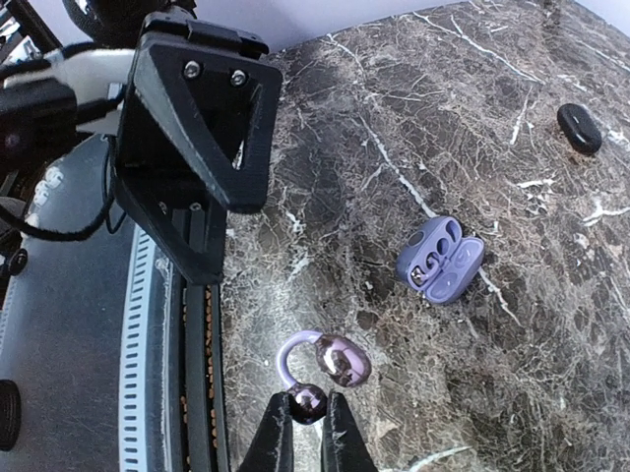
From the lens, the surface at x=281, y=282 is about 29.7 centimetres away.
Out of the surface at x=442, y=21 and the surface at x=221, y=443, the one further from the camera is the surface at x=442, y=21.
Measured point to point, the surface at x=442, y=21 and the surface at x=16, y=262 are 85.8 centimetres apart.
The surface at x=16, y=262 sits 46.0 centimetres from the camera.
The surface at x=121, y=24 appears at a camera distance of 15.5 centimetres.
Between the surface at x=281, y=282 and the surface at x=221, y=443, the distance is 15.0 centimetres.
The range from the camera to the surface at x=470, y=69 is 36.6 centimetres.
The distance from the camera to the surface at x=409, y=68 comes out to 39.9 centimetres.
